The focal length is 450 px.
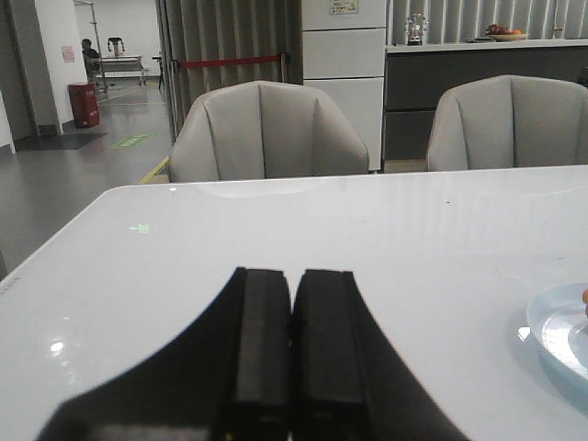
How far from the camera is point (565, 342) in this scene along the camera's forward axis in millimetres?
404

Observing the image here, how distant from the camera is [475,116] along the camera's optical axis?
110.1cm

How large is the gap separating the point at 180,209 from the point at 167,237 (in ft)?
0.381

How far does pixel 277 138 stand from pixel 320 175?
0.505 ft

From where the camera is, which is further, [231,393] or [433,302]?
[433,302]

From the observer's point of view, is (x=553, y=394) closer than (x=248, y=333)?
No

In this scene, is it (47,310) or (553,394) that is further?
(47,310)

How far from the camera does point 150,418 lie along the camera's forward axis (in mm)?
63

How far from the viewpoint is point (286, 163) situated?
3.953ft

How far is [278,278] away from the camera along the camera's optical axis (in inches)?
4.37

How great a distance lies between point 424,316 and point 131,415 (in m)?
0.428

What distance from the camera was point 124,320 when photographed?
18.84 inches

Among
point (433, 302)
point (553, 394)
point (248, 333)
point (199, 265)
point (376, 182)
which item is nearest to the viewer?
point (248, 333)

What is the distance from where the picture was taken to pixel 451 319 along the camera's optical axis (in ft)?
1.472

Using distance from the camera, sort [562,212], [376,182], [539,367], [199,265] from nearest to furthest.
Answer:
[539,367] < [199,265] < [562,212] < [376,182]

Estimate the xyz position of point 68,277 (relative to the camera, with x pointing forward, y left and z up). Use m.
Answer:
(0.577, 0.288, -0.098)

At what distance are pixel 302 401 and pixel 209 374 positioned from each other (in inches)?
0.62

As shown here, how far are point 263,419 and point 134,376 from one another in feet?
0.071

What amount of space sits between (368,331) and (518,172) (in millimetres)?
901

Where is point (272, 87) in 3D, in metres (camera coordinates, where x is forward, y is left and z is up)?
(1.209, 0.060, 0.301)

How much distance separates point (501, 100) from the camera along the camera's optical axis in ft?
3.663

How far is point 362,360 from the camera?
8.1 cm

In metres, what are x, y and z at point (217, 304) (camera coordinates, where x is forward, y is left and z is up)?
(0.097, 0.017, -0.022)
